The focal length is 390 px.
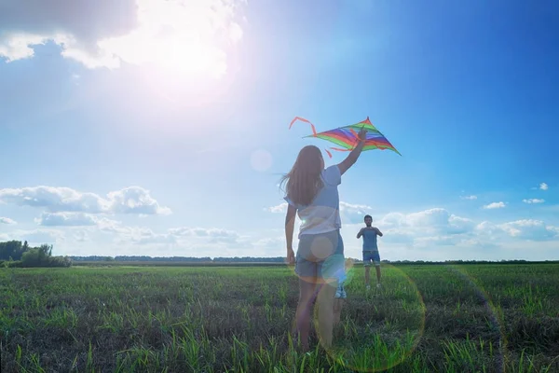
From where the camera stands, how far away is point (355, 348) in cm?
410

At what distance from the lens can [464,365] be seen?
327 centimetres

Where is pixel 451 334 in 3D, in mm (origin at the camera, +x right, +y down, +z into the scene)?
(2138, 1836, 4809)

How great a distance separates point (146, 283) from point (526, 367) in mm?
10502

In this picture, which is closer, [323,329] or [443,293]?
[323,329]

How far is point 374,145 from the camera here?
509 cm

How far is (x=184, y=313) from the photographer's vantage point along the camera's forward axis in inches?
217

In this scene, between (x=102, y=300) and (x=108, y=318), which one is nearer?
(x=108, y=318)

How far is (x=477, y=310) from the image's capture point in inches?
233

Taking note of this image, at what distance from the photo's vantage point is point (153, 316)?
5.47m

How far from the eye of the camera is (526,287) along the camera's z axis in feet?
31.8

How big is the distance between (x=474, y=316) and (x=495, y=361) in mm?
2398

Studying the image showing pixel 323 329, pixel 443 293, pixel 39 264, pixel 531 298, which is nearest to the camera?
pixel 323 329

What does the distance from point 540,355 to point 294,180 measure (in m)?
2.98

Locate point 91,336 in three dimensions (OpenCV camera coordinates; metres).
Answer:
(-2.22, 1.77, 4.58)

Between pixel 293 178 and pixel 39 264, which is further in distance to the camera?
pixel 39 264

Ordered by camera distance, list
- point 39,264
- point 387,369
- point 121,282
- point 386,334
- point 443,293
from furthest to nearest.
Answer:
point 39,264, point 121,282, point 443,293, point 386,334, point 387,369

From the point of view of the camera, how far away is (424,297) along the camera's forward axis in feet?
26.2

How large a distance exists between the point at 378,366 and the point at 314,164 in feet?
6.23

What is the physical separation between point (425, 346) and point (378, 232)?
7386 mm

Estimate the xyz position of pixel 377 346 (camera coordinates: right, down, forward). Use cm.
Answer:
(91, 148, 358)

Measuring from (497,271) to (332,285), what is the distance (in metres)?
16.3

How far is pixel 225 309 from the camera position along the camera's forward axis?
6133 millimetres
